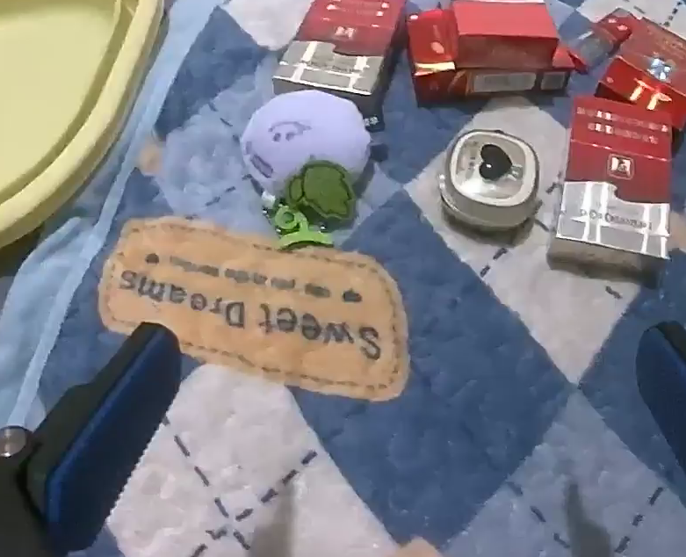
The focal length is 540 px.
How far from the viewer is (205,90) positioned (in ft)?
0.92

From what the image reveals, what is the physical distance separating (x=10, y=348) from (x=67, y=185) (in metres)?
0.08

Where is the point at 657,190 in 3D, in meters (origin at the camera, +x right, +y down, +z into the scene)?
(0.143, -0.035, 0.215)

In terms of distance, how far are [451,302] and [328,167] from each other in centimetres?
7.9

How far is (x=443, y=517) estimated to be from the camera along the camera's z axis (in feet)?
0.60

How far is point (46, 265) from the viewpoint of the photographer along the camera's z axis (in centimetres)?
23.0

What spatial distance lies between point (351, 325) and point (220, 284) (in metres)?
0.06

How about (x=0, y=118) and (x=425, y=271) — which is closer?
(x=425, y=271)

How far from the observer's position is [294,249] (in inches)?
9.35

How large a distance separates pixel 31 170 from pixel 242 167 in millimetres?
110

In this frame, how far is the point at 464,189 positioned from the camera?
0.740 ft

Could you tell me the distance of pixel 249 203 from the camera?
0.818ft

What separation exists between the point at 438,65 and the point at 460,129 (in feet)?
0.12

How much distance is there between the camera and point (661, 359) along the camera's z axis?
9.2 centimetres

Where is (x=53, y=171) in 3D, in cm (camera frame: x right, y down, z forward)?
(-13.7, -4.3, 22.5)

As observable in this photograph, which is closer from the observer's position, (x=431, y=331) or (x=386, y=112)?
(x=431, y=331)

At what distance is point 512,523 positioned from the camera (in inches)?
7.08

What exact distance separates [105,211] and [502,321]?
0.621 ft

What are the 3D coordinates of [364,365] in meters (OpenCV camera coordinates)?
(0.008, 0.035, 0.213)

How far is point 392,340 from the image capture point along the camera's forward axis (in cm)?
21.7

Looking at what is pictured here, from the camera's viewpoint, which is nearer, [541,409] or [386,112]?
[541,409]
